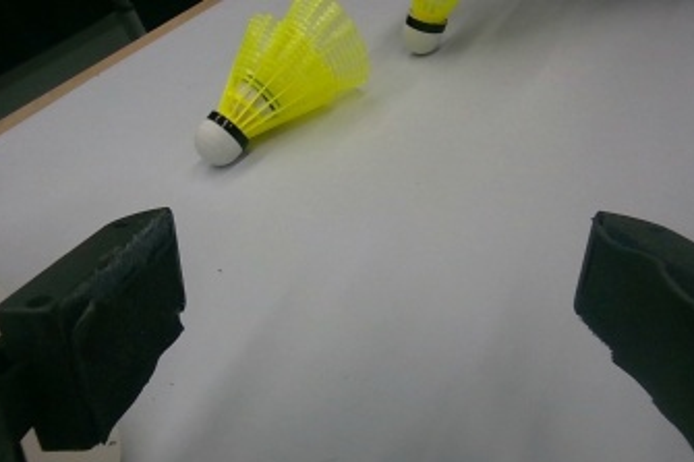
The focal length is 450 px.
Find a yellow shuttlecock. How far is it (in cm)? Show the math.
Location: (301, 65)
Edge pixels: (244, 35), (293, 116)
Span in pixels = √((293 - 244)² + (116 - 35)²) = 95 px
Actual span ≈ 5.2 cm
Distance from the camera = focal length · actual span / span in pixels = 450 · 5.2 / 95 = 24.6 cm
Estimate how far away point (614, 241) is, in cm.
8.1
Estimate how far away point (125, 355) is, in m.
0.075
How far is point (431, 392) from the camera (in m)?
0.142
